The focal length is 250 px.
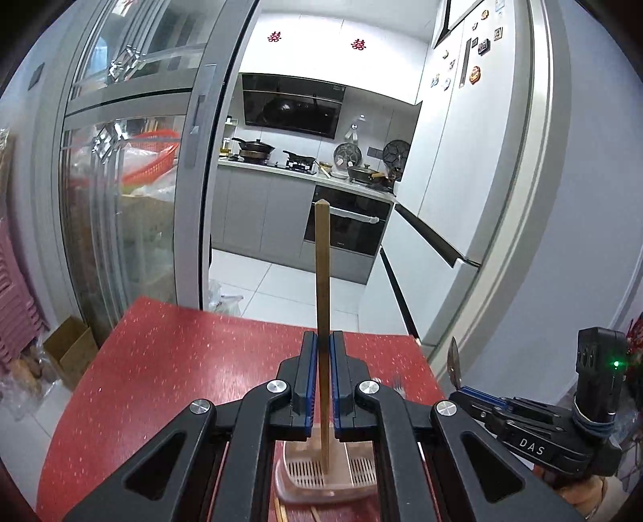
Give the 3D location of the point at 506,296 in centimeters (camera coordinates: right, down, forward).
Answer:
(38.4, 4.6, 42.1)

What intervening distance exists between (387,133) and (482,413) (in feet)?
7.833

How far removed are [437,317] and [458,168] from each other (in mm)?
459

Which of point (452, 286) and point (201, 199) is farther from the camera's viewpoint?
point (452, 286)

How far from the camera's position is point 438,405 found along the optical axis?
0.214 feet

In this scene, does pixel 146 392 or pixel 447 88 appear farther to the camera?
pixel 447 88

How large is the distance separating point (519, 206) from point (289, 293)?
60.90 inches

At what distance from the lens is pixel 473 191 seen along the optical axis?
546 millimetres

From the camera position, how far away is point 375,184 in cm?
184.3

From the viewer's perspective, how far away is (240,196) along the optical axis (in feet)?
6.073

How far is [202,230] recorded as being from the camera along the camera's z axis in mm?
493

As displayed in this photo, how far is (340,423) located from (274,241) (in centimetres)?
200.2

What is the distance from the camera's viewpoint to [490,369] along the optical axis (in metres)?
0.518

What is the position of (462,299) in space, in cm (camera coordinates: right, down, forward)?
(37.2, 6.8, 59.3)

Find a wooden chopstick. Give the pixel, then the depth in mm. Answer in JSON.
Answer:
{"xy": [322, 273], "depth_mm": 104}

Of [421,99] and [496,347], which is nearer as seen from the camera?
[496,347]

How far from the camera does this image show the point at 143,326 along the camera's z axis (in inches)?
17.30

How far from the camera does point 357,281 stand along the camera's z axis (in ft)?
6.928
